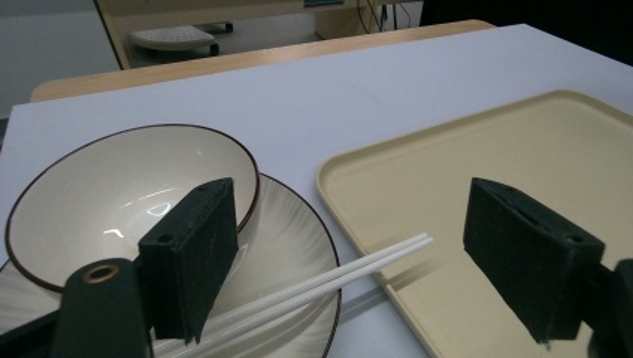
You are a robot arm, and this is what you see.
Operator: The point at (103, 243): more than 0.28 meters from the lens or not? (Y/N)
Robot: N
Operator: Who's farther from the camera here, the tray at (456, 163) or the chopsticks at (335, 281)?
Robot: the tray
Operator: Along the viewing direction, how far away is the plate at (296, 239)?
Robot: approx. 0.216 meters
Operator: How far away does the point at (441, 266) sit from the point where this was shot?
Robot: approx. 0.221 meters
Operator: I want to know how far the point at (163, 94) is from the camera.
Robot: approx. 0.362 meters
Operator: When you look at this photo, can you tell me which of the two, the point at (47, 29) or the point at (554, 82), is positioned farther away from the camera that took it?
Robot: the point at (47, 29)
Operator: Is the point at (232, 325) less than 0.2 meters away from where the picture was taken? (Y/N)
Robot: Y
